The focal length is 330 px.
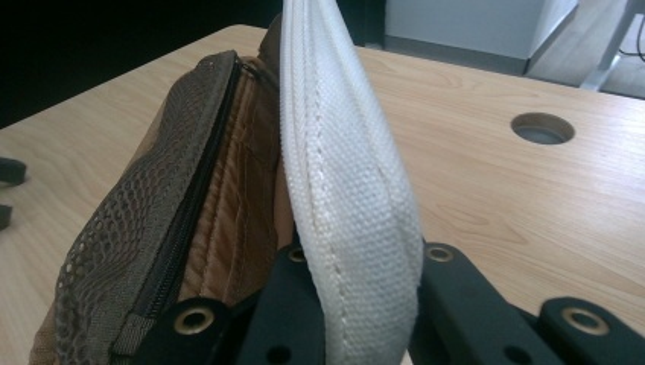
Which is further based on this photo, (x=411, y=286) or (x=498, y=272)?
(x=498, y=272)

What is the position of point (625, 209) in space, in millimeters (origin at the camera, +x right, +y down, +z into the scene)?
(206, 18, 222)

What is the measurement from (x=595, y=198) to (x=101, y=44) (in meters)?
0.70

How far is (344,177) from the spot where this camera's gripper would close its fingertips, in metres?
0.04

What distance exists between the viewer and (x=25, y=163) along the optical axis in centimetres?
36.6

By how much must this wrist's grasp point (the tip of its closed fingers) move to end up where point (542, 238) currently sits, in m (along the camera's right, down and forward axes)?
(0.135, 0.030, 0.103)

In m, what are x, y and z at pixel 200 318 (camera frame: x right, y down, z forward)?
(-0.023, 0.025, 0.061)

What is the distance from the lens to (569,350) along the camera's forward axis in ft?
0.17

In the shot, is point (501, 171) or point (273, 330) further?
point (501, 171)

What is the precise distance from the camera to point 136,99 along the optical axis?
446mm

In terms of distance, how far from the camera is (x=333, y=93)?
0.08 m

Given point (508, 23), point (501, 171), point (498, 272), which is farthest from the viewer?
point (508, 23)

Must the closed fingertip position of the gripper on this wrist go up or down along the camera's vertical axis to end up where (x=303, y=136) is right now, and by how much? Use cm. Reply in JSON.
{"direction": "up", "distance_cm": 1.6}

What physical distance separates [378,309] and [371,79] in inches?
14.50

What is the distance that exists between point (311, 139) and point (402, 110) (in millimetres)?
293

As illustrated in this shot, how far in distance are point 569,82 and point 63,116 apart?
1729mm

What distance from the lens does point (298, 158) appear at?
7.0cm

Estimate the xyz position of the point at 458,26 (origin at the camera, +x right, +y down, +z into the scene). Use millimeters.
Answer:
(658, -749, 1583)

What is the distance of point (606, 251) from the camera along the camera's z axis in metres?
0.20

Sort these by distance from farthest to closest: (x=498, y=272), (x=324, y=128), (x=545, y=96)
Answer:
(x=545, y=96) → (x=498, y=272) → (x=324, y=128)

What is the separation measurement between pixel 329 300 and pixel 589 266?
0.687ft

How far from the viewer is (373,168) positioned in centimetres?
7.2

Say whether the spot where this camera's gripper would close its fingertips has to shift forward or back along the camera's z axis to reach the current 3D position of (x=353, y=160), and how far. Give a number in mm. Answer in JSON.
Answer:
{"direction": "back", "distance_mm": 41}

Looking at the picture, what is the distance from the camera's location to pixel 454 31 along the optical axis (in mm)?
1607

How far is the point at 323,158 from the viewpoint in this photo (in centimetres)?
7.0

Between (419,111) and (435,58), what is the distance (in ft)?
5.19

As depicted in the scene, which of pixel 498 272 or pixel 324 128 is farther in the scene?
pixel 498 272
